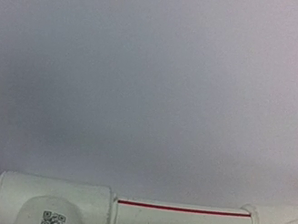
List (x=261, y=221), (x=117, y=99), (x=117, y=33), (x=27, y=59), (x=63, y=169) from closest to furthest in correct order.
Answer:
(x=261, y=221) → (x=117, y=33) → (x=117, y=99) → (x=27, y=59) → (x=63, y=169)

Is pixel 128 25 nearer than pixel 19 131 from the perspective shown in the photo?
Yes

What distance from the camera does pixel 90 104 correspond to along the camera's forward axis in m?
0.58

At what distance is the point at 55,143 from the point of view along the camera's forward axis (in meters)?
0.63

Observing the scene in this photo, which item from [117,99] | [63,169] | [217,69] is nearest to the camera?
[217,69]

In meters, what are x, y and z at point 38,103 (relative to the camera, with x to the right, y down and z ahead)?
(-0.227, -0.017, 0.619)

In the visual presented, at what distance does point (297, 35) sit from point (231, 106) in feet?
0.51

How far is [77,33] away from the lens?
0.55m

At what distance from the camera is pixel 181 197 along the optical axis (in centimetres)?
57.6

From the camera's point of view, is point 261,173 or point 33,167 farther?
point 33,167

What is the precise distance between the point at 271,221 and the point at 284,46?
340mm

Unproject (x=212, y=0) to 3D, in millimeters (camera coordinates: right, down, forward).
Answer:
(101, -170, 457)

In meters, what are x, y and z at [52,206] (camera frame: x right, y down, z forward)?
(-0.046, 0.047, 0.145)

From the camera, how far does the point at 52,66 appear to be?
58.1 cm

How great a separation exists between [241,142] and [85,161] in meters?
0.31

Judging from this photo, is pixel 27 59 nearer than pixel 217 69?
No

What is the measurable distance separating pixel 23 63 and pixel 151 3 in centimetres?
29.6

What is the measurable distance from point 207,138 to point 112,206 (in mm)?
383

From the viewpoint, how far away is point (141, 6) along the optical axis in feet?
1.62

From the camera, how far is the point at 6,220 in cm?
14.7

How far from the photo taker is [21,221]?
138mm

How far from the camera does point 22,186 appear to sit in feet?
0.50

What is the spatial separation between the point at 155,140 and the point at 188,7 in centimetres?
23.5
